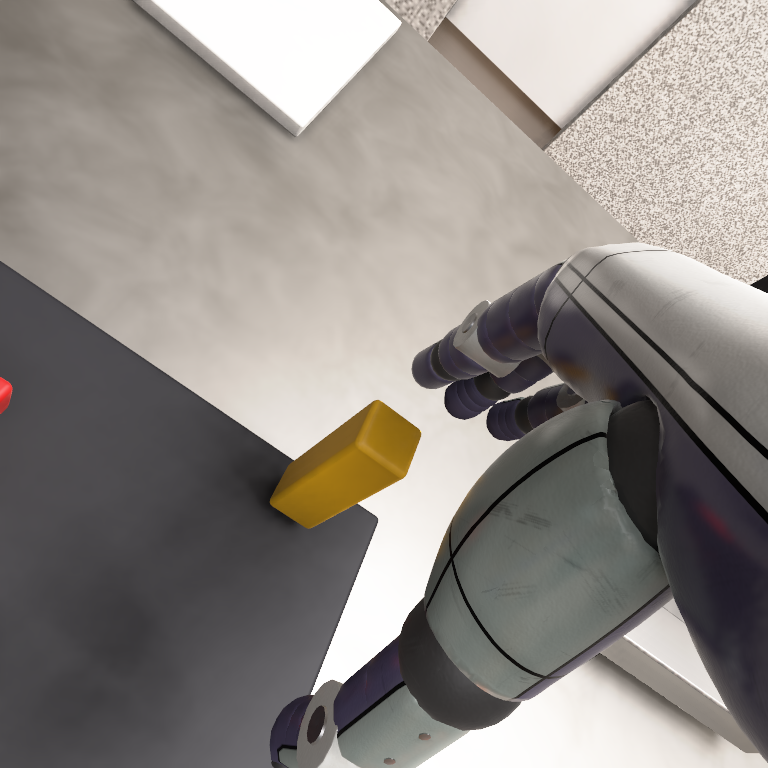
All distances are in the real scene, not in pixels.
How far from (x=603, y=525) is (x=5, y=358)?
18.1 cm

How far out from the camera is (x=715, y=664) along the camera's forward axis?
64 mm

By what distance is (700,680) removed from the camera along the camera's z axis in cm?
34.9

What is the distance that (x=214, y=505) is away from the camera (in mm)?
202

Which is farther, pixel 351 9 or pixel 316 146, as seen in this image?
pixel 351 9

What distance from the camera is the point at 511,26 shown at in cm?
108.5

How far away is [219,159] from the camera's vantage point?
14.71 inches

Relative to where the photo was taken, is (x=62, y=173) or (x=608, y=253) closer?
(x=608, y=253)

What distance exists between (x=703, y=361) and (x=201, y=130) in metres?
0.37

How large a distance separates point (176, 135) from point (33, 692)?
30.9cm

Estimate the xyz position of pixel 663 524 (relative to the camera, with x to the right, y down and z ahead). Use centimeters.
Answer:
(3.2, 1.6, 7.0)

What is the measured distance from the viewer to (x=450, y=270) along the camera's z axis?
455 mm

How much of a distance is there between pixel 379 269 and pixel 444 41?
99.5 centimetres

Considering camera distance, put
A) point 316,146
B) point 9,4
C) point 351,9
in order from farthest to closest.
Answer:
point 351,9 > point 316,146 > point 9,4

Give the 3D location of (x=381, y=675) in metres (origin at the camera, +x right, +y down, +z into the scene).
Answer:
(0.000, 0.051, 0.106)

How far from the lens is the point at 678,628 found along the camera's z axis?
358mm

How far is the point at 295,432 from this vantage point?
321 mm

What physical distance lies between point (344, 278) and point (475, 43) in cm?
94.2

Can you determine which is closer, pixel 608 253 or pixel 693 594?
pixel 693 594

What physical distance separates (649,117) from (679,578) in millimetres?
1222

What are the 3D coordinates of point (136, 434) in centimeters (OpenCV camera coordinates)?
(-8.0, 1.6, 19.8)

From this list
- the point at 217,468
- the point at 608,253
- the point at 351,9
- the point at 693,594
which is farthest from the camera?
the point at 351,9

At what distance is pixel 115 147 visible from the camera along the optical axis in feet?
1.10
